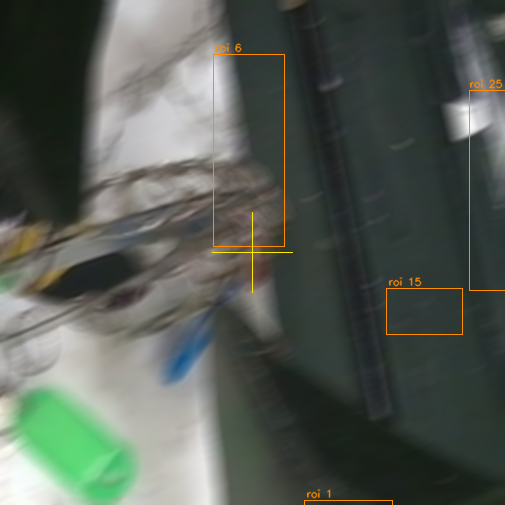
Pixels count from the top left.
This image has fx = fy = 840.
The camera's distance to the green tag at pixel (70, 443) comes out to 11.8 inches.
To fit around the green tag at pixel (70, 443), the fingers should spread 0.9 inches.
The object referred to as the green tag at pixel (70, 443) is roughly 2.0 inches long.
